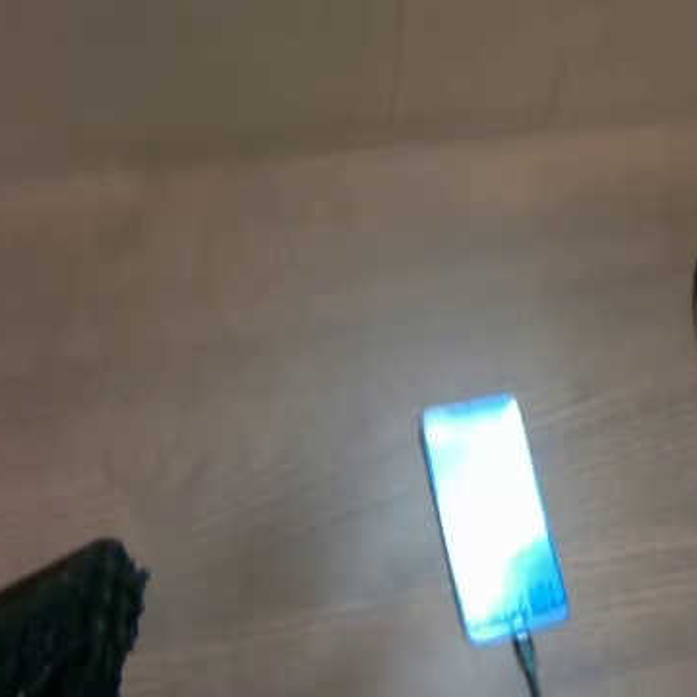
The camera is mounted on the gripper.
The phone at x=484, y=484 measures 0.074 m across.
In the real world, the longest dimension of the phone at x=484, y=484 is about 0.166 m.
